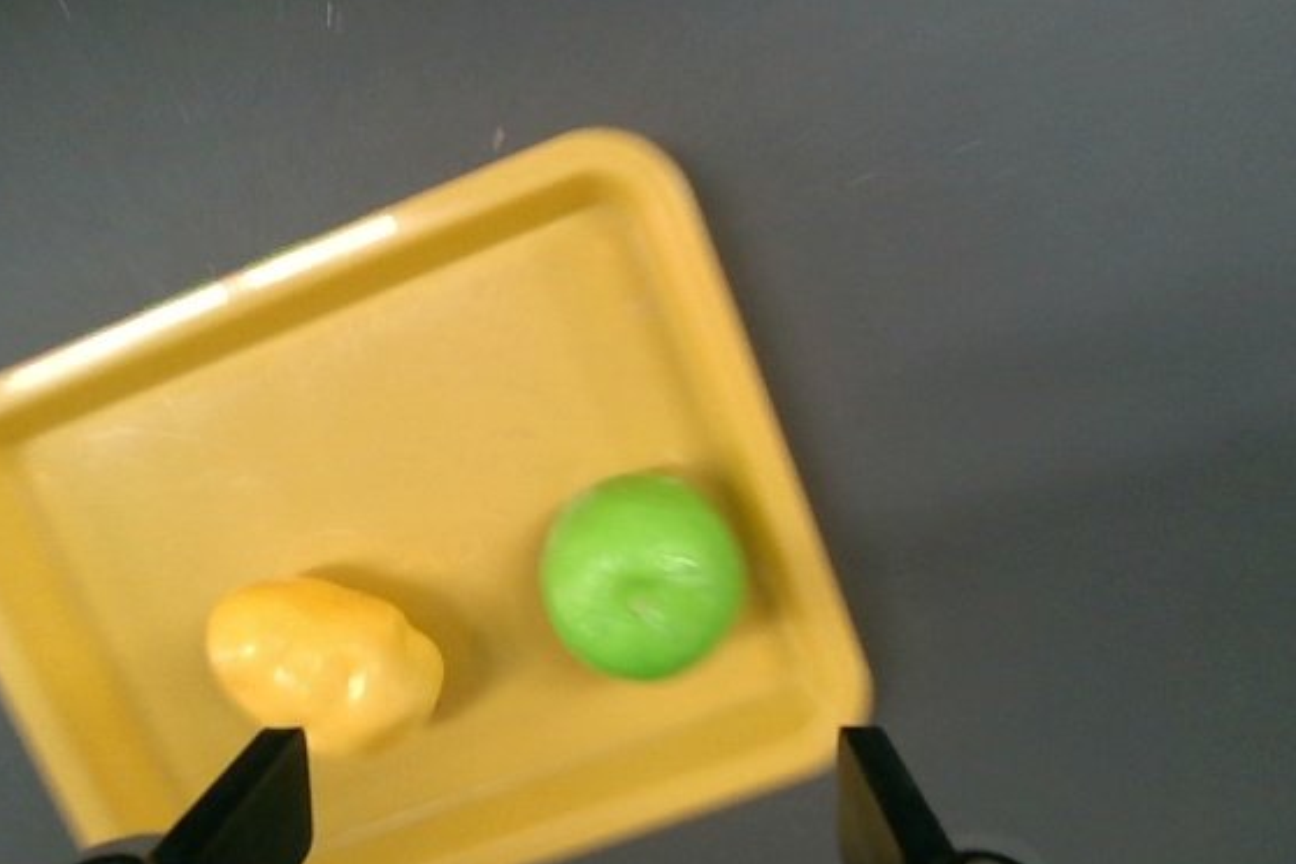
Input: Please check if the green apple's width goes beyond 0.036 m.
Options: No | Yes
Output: Yes
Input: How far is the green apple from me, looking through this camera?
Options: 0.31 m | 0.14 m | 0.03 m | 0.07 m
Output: 0.31 m
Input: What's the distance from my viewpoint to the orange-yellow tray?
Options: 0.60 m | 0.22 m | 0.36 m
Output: 0.36 m
